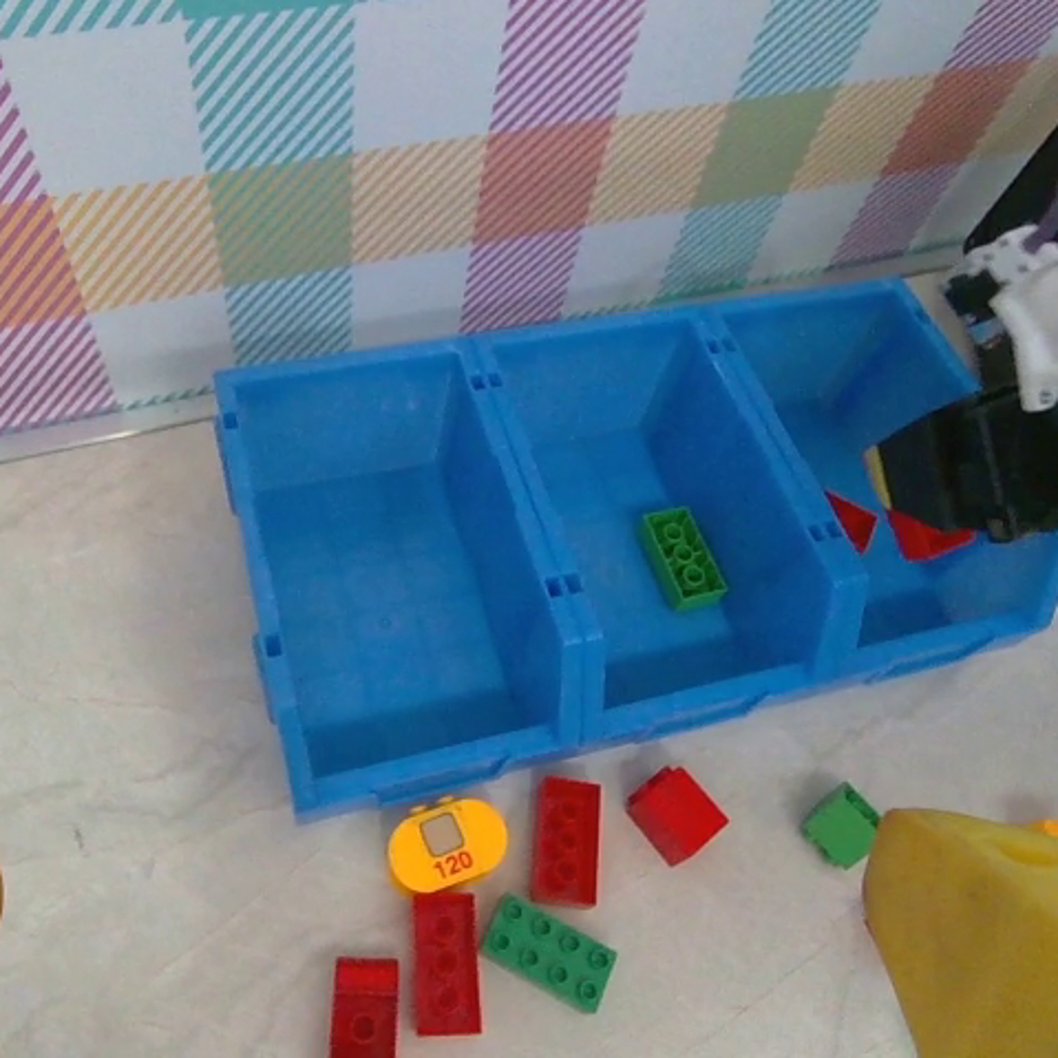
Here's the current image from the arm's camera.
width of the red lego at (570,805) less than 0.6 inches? no
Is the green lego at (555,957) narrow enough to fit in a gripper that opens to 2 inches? yes
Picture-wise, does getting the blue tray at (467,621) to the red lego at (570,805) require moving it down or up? down
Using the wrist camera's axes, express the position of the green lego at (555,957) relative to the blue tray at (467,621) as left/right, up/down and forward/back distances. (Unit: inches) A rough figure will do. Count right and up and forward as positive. (+2, -6, -4)
